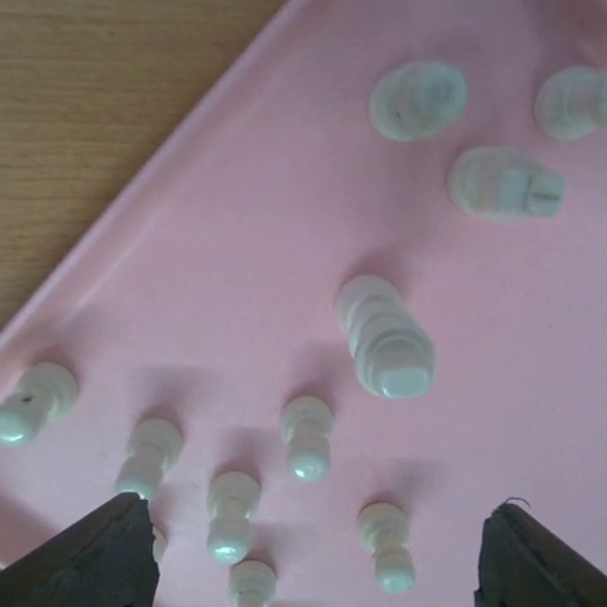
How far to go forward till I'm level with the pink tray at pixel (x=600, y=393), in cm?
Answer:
Roughly 7.4 centimetres.
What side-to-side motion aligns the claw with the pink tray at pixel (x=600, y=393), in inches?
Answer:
3.3 inches to the right.
